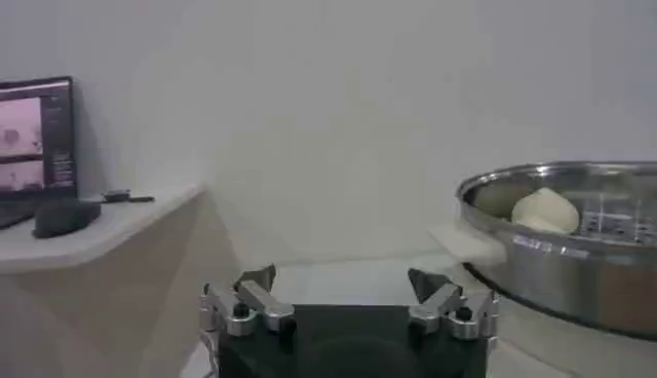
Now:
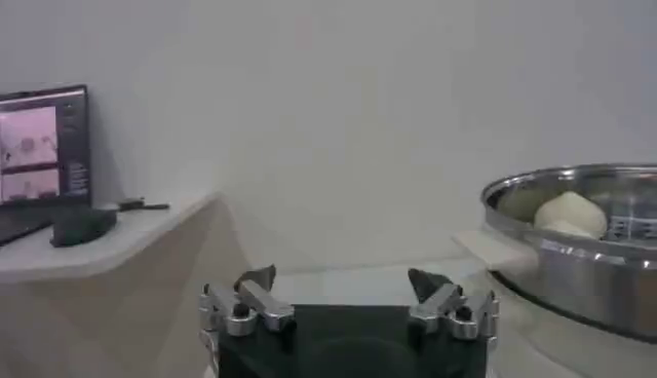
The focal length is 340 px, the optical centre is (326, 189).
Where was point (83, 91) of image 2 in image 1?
[68, 83]
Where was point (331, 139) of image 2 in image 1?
[317, 133]
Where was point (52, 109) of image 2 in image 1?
[37, 100]
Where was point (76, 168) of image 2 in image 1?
[61, 160]
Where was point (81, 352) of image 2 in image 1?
[68, 344]
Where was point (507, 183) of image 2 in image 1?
[483, 179]
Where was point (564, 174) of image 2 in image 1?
[538, 170]
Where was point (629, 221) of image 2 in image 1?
[599, 216]
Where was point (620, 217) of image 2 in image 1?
[592, 212]
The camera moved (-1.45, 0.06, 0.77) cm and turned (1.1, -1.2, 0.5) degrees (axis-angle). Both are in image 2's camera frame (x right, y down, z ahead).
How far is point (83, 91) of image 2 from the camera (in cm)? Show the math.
In image 1: (68, 83)
Lens distortion: small
With the camera's turn undone = (68, 83) rotated by (-1.1, 1.2, -0.5) degrees = (80, 94)
Shift in x = 80 - 83 = -3 px, too small to triangulate
Depth: about 71.7 cm
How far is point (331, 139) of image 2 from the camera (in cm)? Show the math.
In image 1: (317, 133)
Lens distortion: small
With the camera's turn undone = (317, 133) rotated by (-1.1, 1.2, -0.5) degrees = (324, 140)
Shift in x = 324 - 331 = -7 px, too small to triangulate
Depth: about 69.3 cm
